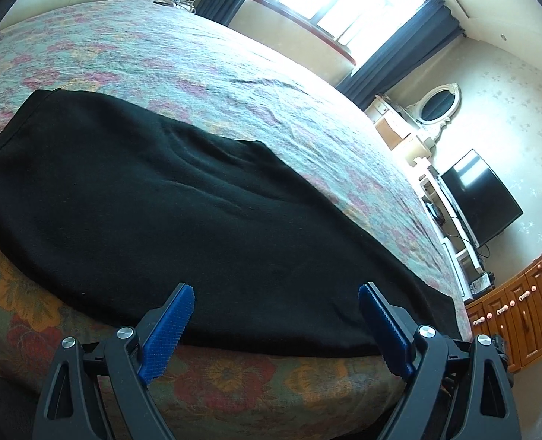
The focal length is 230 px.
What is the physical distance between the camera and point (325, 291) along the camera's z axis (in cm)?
23.3

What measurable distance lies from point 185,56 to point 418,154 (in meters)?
2.51

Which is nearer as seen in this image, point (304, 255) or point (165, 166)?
point (165, 166)

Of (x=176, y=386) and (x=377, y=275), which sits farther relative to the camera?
(x=377, y=275)

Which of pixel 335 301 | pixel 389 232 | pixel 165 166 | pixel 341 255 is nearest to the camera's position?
pixel 165 166

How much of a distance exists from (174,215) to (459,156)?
2723mm

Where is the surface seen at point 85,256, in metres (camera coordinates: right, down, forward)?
(-0.126, 0.024, 0.115)

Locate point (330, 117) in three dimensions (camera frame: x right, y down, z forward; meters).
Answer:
(0.209, -0.362, 0.733)

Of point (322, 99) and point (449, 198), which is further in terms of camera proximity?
point (449, 198)

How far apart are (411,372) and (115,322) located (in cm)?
15.3

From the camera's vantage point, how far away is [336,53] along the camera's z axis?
96.84 inches

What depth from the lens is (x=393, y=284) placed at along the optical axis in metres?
0.31

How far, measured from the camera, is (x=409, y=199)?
739 millimetres

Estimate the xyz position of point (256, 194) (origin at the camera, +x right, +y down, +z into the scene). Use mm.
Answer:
(-15, -27, 241)

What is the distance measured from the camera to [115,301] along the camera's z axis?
0.11 meters

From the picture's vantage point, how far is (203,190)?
202mm

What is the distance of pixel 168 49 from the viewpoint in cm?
39.8

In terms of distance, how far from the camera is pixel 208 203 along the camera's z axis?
198 millimetres

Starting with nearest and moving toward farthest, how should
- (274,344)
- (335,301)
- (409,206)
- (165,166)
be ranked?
1. (274,344)
2. (165,166)
3. (335,301)
4. (409,206)

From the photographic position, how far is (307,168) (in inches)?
14.54

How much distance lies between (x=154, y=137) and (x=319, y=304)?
23.5cm

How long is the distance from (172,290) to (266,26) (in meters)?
3.30

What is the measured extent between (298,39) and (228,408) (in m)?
3.40
